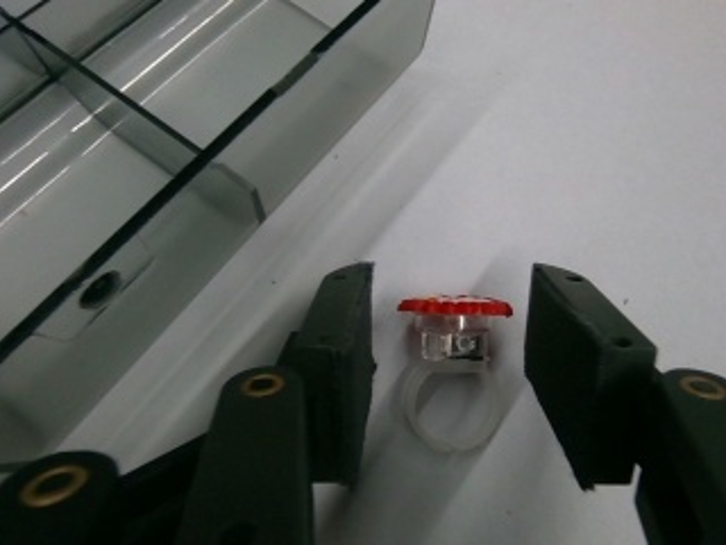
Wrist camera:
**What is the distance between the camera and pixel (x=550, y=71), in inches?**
It's 5.6 in away.

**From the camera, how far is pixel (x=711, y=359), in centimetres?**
Looks like 11.6 cm.

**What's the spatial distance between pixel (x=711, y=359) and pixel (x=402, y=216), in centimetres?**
approx 8.6 cm

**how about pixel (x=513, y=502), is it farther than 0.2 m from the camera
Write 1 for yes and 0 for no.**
0

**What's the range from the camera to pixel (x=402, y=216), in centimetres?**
Somewhere near 12.6 cm.

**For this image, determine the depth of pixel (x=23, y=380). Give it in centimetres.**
Maybe 7.1 cm.

